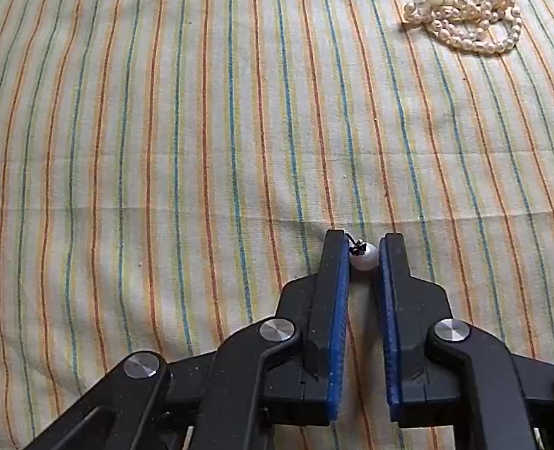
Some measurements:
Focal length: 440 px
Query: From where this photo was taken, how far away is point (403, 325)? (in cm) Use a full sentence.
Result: The estimated depth of point (403, 325) from the camera is 8.3 cm.
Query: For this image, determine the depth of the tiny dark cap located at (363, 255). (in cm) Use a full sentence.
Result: Seen from the camera, the tiny dark cap located at (363, 255) lies at a depth of 12.0 cm.
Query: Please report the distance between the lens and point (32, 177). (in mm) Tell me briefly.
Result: From the lens, point (32, 177) is about 126 mm away.
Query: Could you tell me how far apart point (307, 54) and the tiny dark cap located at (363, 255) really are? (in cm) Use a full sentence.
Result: Between point (307, 54) and the tiny dark cap located at (363, 255), the distance is 6.9 cm.
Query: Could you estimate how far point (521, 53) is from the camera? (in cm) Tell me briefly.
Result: Measured from the camera, point (521, 53) is 13.7 cm away.
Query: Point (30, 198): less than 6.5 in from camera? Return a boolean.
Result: True
